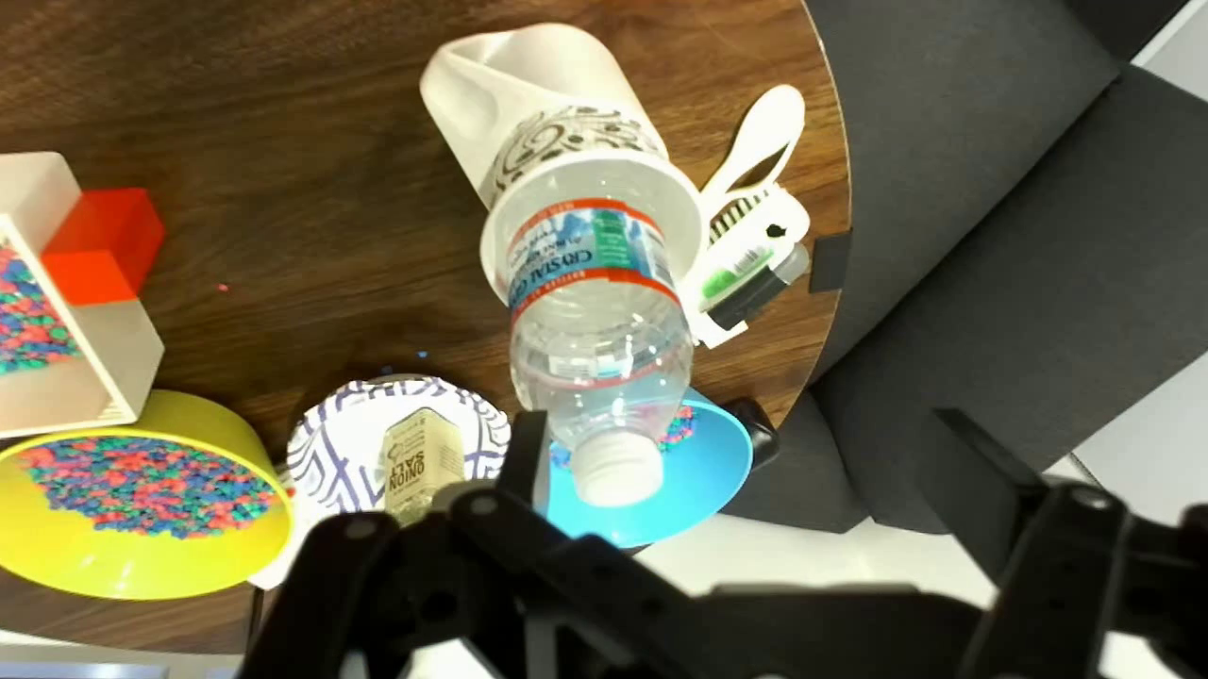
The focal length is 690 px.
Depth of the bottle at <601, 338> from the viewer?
about 0.219 meters
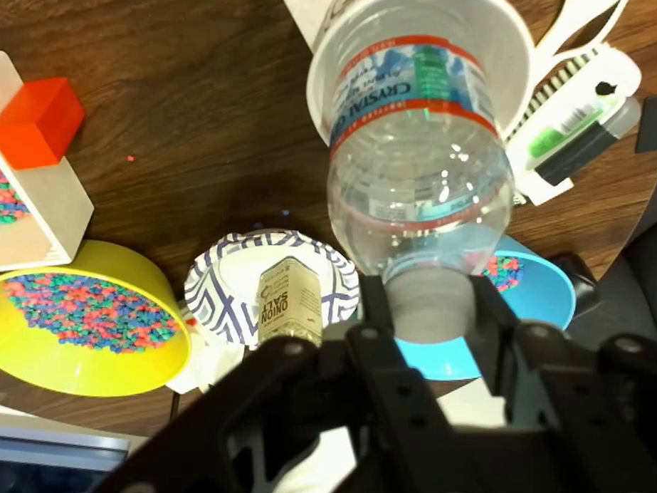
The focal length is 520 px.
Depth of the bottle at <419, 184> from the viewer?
about 0.160 meters
